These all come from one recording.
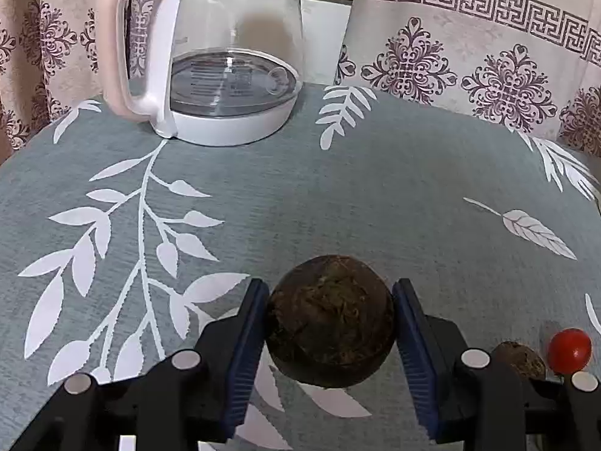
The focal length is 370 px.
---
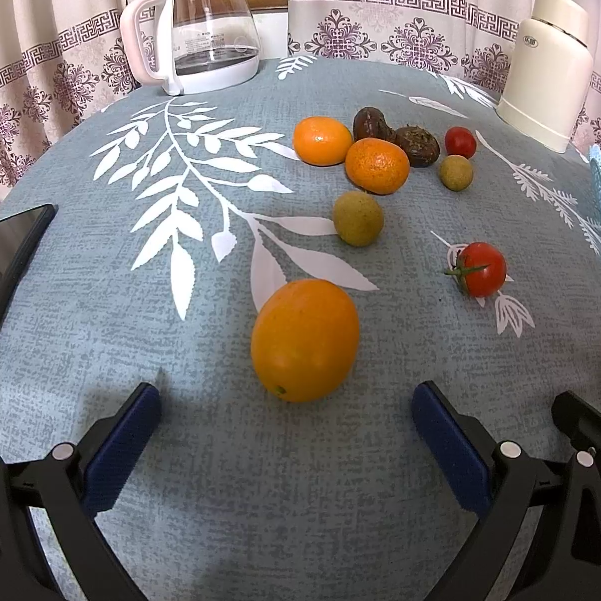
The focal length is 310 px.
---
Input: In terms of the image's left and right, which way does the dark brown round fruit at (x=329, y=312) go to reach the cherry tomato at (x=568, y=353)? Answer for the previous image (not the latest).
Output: right
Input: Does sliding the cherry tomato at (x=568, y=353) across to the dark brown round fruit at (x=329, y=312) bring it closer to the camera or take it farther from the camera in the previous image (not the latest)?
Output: closer
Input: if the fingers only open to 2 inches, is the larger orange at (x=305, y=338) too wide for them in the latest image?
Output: nope
